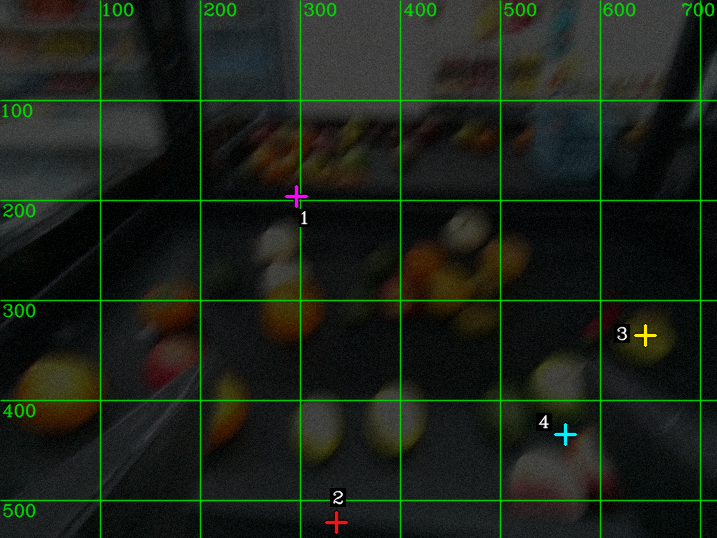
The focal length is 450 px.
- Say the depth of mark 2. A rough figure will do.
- about 0.44 m
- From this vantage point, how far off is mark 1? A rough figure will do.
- about 1.20 m
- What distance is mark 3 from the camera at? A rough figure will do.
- about 0.68 m
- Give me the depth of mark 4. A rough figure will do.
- about 0.58 m
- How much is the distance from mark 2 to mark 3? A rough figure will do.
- about 0.55 m
